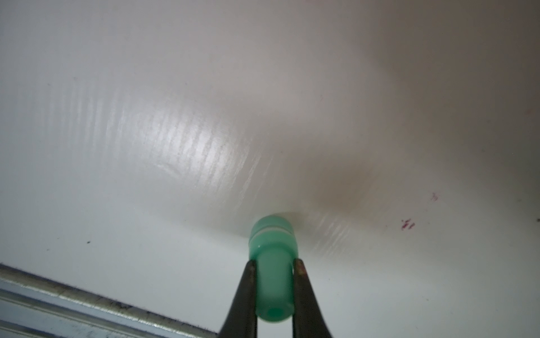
**Determine whether the spot at [238, 121] is located at a distance greater than 0.2 m from the camera. Answer yes or no.**
no

**The spot at [239, 297] and the spot at [425, 308]: which one is nearer to the camera?**
spot at [239, 297]

**is the spot at [320, 295] closer than 0.06 m to the camera
Answer yes or no.**
no

**Depth of the spot at [361, 119] from the viewer in m?**
0.094

**I'm wondering how far the spot at [245, 233] is from the spot at [425, 308]. I need it in m.**
0.145

**how far away is the spot at [245, 233] from the camera in this shot
I need it in m.**
0.112

**If I'm looking through this camera, how far away is the spot at [105, 44] in m?**
0.078

